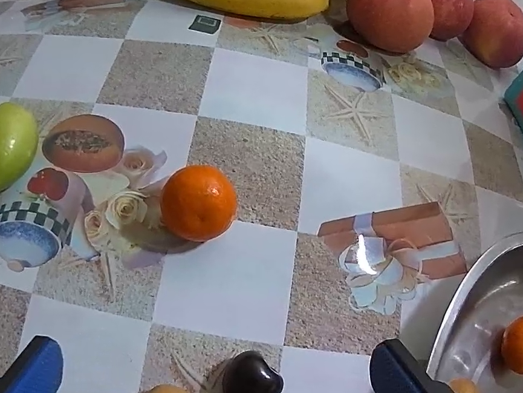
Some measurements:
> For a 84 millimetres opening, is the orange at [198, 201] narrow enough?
yep
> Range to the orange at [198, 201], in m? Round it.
0.17 metres
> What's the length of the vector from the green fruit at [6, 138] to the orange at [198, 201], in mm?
111 millimetres
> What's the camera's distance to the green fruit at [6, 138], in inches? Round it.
7 inches
